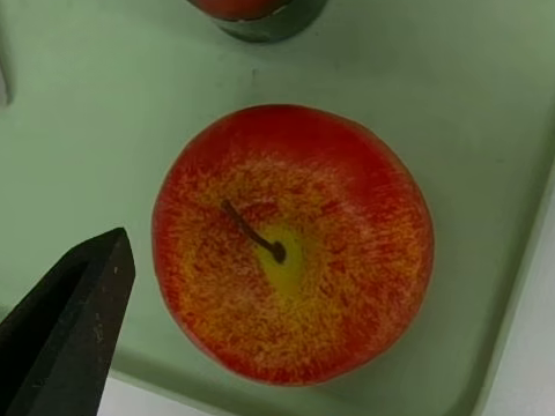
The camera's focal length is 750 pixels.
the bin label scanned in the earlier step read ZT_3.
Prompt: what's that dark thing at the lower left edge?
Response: it looks like one of the gripper's own fingers.

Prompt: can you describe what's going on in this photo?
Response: a red and yellow apple, possibly a fake one, sits on a pale green surface that looks like a tray, seen from above. part of a red and dark green object shows at the top edge, and a dark gripper finger pokes in from the lower left. there's a lighter surface beyond the edge of the green one.

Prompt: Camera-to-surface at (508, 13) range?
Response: 246 mm

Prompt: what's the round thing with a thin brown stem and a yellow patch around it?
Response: it's an apple, maybe an artificial one.

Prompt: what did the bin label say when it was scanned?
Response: the bin label read ZT_3.

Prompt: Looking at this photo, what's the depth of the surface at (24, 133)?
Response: 295 mm

